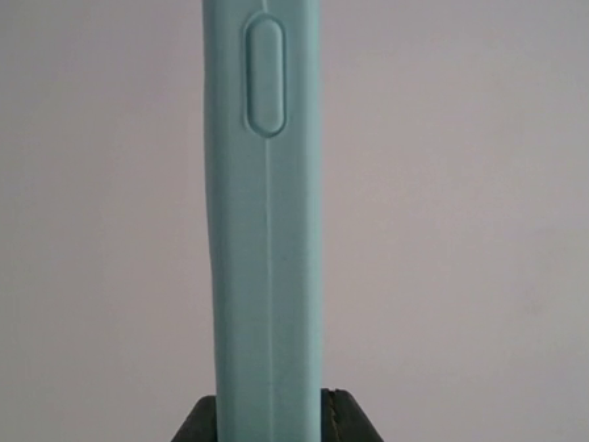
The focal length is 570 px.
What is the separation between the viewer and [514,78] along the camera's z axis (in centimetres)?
62.6

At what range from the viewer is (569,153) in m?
0.655

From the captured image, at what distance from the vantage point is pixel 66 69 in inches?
18.73

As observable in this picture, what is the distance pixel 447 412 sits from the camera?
24.25 inches

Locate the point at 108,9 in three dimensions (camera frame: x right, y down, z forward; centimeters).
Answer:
(-16.3, -18.5, 48.5)

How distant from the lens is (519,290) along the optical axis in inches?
25.21

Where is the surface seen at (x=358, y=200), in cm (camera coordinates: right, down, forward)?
(6.3, -2.0, 57.2)

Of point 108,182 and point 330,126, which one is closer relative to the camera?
point 108,182

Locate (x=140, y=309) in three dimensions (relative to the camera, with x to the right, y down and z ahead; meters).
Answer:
(-0.140, 0.080, 0.503)

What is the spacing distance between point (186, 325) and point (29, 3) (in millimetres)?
311

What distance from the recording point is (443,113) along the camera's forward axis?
0.599m

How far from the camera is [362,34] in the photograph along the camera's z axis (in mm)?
565

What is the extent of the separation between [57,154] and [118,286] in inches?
4.98

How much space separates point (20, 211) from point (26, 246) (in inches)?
1.21

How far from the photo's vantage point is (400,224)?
58.8cm

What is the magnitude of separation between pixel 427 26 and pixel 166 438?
0.481m

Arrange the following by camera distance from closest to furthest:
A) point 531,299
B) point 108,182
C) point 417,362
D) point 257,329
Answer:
point 257,329
point 108,182
point 417,362
point 531,299

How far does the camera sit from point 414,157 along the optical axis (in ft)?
1.936

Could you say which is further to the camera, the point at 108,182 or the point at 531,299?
the point at 531,299

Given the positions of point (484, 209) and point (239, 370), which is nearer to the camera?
point (239, 370)

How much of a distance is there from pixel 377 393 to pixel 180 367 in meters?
0.209

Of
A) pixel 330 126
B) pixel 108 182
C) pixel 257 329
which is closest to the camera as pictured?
pixel 257 329

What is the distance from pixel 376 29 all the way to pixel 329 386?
0.360m
